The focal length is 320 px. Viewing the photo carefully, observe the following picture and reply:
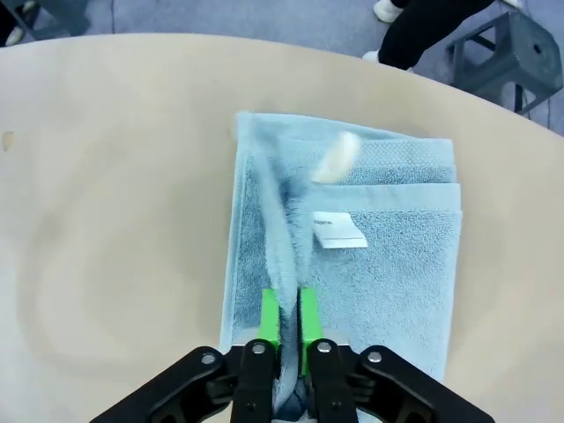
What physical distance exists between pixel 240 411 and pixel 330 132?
0.180 m

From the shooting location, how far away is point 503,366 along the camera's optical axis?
22.8 centimetres

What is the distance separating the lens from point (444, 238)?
203 millimetres

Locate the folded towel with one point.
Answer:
[388,272]

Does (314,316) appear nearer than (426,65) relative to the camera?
Yes

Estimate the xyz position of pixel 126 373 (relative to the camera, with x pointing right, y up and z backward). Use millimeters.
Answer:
(-131, -128, -220)

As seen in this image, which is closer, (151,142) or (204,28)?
(151,142)

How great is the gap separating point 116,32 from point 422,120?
138.5 cm

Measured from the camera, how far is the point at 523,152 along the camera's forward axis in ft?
0.723

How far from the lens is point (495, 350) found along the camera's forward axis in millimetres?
227

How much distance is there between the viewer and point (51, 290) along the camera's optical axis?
21.6 centimetres

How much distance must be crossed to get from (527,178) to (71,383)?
453 mm

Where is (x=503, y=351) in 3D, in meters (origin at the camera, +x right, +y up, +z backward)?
(0.204, -0.123, -0.227)

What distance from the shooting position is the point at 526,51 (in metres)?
0.670

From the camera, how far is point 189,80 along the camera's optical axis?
21.1cm

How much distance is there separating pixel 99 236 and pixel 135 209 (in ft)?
0.127

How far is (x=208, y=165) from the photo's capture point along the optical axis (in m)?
0.214
